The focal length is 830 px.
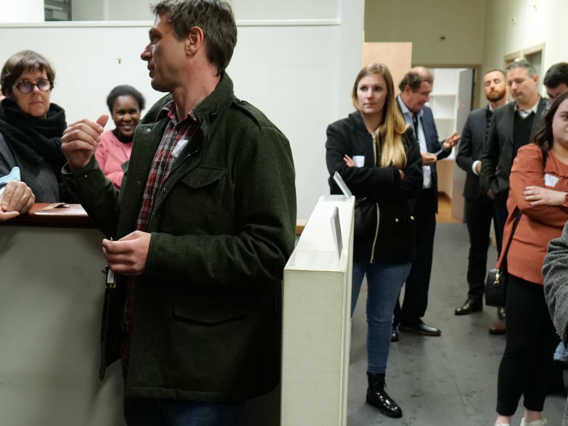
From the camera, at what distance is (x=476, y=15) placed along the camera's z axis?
45.7 feet

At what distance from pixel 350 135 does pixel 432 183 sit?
1.34 meters

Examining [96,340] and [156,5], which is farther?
[96,340]

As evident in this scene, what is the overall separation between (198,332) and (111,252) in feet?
0.85

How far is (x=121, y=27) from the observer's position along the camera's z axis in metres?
5.76

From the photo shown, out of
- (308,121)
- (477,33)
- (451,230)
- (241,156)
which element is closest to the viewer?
(241,156)

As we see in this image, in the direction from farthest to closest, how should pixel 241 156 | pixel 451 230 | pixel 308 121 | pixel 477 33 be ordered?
1. pixel 477 33
2. pixel 451 230
3. pixel 308 121
4. pixel 241 156

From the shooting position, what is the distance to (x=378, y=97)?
3.82 m

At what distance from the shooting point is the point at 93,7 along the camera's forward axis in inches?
402

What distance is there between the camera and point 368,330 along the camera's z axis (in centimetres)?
374

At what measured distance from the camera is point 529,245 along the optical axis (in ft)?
10.6

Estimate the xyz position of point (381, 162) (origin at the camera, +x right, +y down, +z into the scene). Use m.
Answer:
(0.43, -0.22, 3.78)

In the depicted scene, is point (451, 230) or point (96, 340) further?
point (451, 230)

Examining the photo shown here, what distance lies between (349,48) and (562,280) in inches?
155

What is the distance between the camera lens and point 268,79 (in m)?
5.63

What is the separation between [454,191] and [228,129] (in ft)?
33.8

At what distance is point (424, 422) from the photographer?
12.2 ft

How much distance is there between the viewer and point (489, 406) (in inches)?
155

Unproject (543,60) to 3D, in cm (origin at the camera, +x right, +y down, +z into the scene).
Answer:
(266, -156, 901)

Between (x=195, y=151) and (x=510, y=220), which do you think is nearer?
(x=195, y=151)

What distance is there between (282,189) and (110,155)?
7.12 ft

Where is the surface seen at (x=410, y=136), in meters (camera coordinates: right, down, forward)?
(0.59, -0.35, 4.03)

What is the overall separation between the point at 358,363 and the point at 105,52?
2835mm
